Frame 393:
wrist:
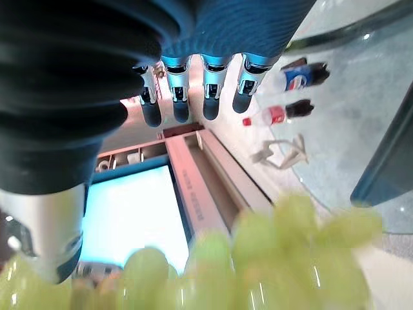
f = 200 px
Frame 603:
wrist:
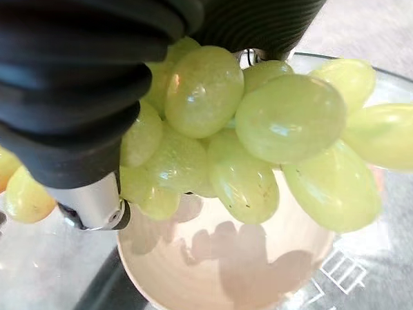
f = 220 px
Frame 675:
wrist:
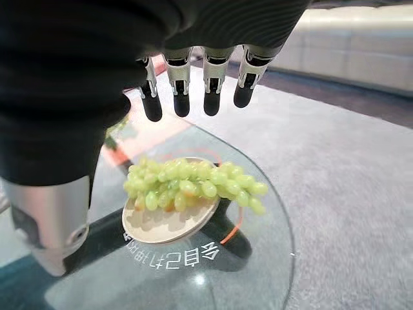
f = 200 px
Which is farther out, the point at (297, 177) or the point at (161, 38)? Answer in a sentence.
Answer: Of the pair the point at (297, 177) and the point at (161, 38), the one farther out is the point at (297, 177).
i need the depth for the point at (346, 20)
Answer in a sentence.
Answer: The camera is separated from the point at (346, 20) by 0.895 m.
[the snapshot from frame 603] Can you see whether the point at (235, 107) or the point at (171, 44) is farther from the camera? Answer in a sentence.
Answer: Between the point at (171, 44) and the point at (235, 107), the one that lies farther from the camera is the point at (235, 107).
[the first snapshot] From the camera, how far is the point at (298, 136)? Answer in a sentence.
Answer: The camera is separated from the point at (298, 136) by 0.700 m.
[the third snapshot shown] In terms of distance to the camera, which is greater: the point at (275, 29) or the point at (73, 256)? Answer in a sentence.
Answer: Between the point at (73, 256) and the point at (275, 29), the one that lies farther from the camera is the point at (73, 256).
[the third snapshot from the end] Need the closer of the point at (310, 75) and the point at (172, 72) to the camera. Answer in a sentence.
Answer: The point at (310, 75) and the point at (172, 72) differ in depth, and the closer of them is the point at (172, 72).
